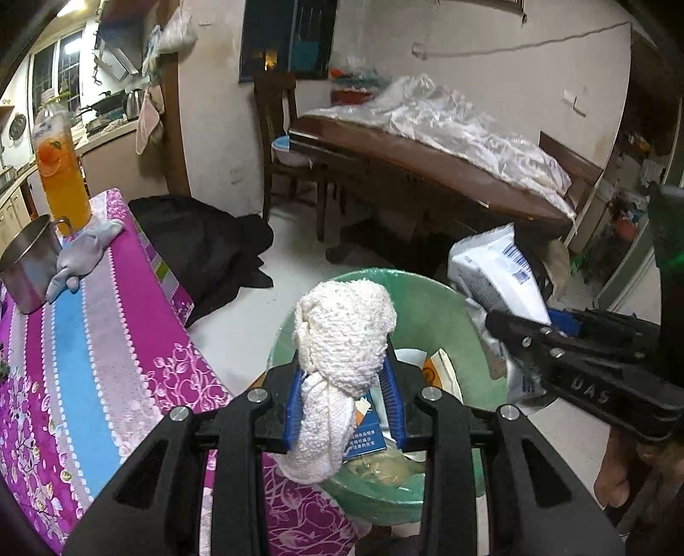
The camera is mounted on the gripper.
Query: point column 540, row 129 or point column 340, row 166 nearer to camera
Result: point column 340, row 166
Query: Which is at less depth: point column 237, row 388 or point column 128, row 297?
Result: point column 128, row 297
Query: What distance separates point column 495, row 310 from the camera in centimeters?
Result: 14.8 centimetres
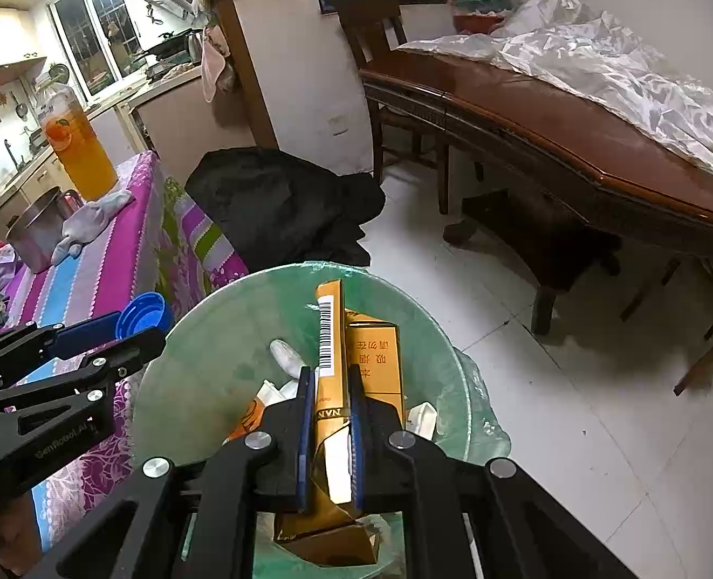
Query: point column 195, row 73 or point column 162, row 508 nearer to camera
Result: point column 162, row 508
Query: Which is at less depth: point column 482, row 300 or point column 139, row 222?
Result: point column 139, row 222
Query: What distance separates point column 139, row 110 from the camera in centimeters?
Result: 116.3 centimetres
